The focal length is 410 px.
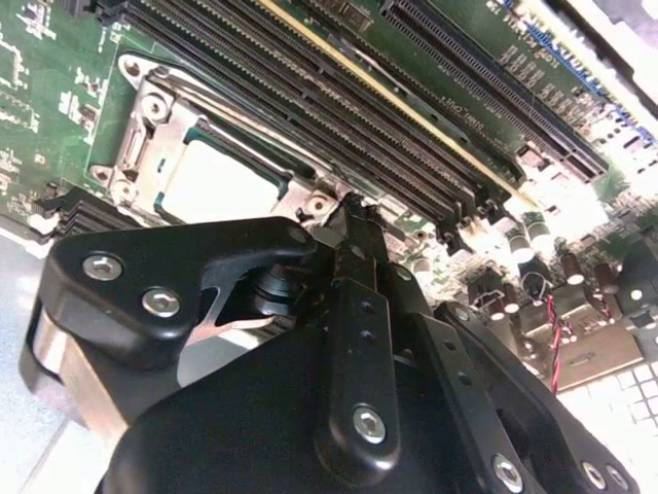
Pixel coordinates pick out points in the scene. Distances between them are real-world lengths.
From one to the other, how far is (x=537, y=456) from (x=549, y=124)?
0.305ft

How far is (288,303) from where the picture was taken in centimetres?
11.0

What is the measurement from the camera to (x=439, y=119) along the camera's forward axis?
133mm

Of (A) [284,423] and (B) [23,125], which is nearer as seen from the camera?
(A) [284,423]

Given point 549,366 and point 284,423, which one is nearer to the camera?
point 284,423

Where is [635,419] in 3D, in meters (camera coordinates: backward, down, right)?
(-0.147, 0.064, 0.113)

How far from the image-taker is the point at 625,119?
0.422 ft

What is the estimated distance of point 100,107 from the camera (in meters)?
0.153

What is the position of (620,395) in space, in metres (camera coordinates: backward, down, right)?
(-0.155, 0.058, 0.113)

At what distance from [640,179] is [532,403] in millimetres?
102

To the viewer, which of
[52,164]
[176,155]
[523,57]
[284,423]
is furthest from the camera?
[52,164]

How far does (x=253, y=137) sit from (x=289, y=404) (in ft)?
0.356

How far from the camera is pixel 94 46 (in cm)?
13.8

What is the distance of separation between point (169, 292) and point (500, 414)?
0.079 metres

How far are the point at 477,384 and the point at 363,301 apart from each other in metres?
0.029

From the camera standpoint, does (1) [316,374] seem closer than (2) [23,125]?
Yes

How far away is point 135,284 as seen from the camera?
70mm

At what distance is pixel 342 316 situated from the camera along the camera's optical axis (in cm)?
8.4

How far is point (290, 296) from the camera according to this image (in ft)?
0.361

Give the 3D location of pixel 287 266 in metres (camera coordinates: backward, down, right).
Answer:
(-0.107, 0.005, -0.010)

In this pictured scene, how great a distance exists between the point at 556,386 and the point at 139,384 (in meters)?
0.174

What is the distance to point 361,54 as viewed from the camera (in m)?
0.111

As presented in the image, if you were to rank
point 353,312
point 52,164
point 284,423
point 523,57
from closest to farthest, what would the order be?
point 284,423, point 353,312, point 523,57, point 52,164
